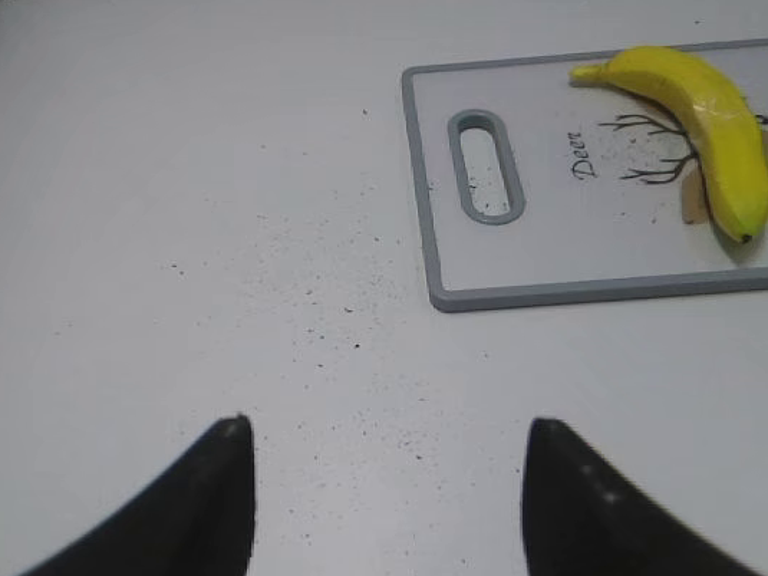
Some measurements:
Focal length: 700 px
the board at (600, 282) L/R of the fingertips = right
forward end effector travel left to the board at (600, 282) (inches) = 11.1
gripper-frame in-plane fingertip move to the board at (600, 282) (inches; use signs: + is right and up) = [4.9, -2.8]
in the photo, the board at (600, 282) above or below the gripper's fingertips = above
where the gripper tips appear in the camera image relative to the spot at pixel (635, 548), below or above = above
